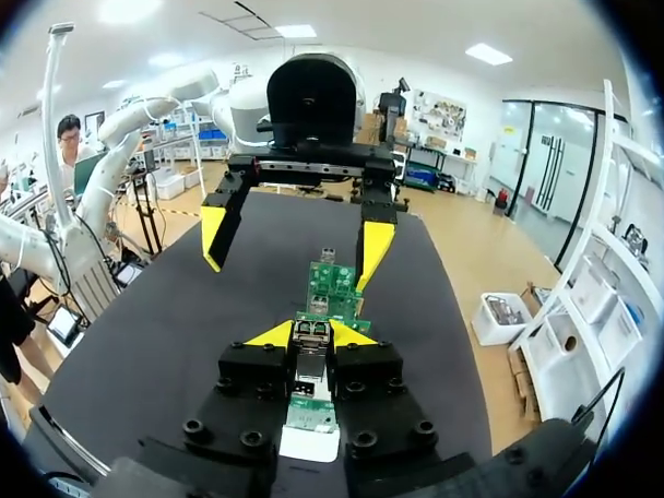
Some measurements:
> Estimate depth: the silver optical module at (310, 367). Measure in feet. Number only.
0.4
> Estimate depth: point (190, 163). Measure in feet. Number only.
11.9
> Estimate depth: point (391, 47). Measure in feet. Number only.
9.1
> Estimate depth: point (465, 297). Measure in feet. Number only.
5.0
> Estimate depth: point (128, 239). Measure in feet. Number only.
2.1
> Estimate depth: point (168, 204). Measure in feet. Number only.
7.6
